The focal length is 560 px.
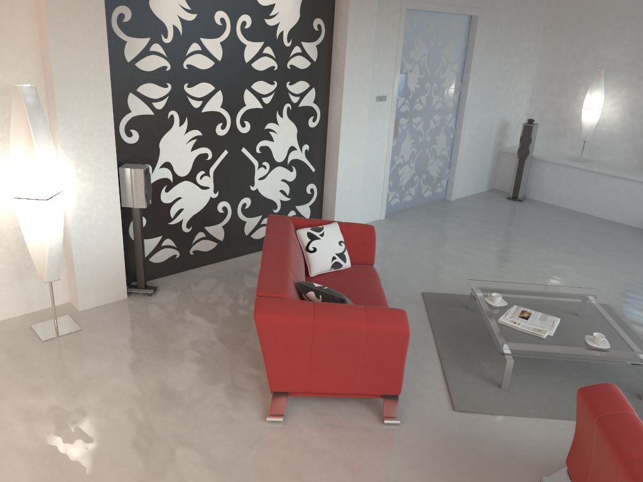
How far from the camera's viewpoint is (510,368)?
3.73m

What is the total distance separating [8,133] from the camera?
3.91 m

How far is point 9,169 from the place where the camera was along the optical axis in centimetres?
398

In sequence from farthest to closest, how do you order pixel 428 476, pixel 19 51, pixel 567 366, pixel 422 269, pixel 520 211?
pixel 520 211, pixel 422 269, pixel 567 366, pixel 19 51, pixel 428 476

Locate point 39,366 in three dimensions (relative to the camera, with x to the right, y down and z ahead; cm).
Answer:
(-190, 84, 375)

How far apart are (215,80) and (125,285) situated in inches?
75.8

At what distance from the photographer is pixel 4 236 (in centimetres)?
410

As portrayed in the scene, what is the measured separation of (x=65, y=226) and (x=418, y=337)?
9.39ft

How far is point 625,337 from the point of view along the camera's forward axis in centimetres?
398

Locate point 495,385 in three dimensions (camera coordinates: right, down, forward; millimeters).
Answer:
(1197, 994, 3825)

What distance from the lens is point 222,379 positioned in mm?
3728

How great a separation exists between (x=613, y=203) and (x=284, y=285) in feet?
19.2

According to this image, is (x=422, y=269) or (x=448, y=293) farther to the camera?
(x=422, y=269)

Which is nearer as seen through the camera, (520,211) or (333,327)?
(333,327)

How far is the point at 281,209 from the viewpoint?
586cm

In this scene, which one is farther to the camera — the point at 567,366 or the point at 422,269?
the point at 422,269

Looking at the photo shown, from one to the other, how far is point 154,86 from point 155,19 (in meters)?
0.51

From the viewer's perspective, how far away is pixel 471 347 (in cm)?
427

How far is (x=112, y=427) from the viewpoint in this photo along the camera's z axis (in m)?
3.24

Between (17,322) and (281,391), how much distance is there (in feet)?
7.41

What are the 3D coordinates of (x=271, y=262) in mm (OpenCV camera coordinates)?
(-337, 146, 3757)

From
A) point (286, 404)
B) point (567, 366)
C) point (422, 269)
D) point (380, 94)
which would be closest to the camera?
point (286, 404)

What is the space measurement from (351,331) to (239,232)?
2624 mm
